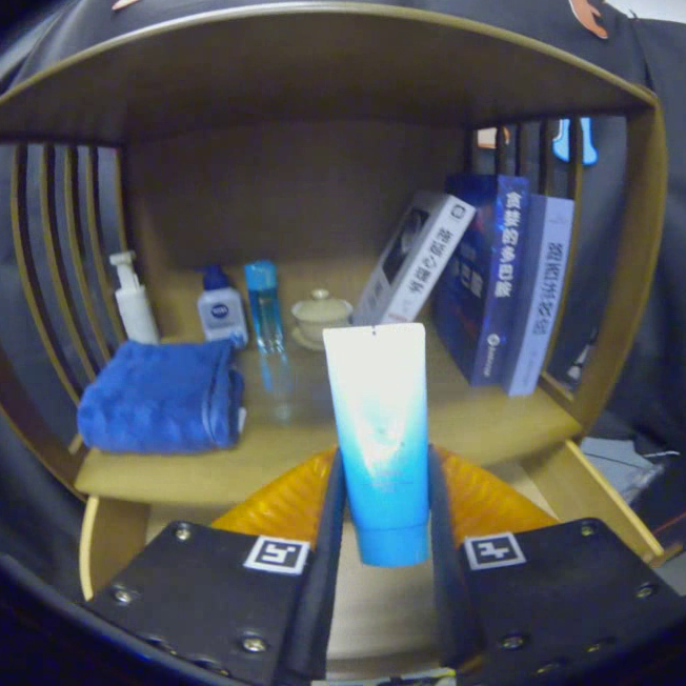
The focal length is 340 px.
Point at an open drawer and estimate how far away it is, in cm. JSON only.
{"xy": [591, 485], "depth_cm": 26.9}
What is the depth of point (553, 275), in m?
0.307
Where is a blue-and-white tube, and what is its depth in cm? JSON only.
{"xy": [378, 432], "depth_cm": 12.2}
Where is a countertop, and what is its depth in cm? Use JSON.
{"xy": [294, 420], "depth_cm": 33.9}
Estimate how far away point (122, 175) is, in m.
0.334
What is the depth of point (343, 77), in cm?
23.5
